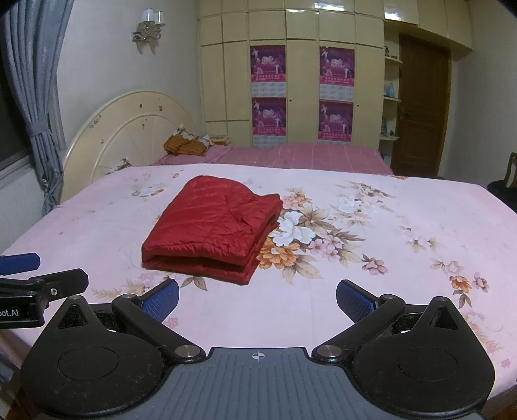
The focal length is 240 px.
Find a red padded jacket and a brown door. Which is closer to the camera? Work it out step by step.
Red padded jacket: at (213, 226), depth ≈ 42.6 cm
Brown door: at (420, 107), depth ≈ 248.3 cm
Depths: 42.6 < 248.3
Answer: red padded jacket
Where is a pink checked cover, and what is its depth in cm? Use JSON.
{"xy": [307, 155], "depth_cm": 184.6}
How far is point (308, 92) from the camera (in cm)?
234.1
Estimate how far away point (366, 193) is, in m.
0.687
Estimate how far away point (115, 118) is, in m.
1.246
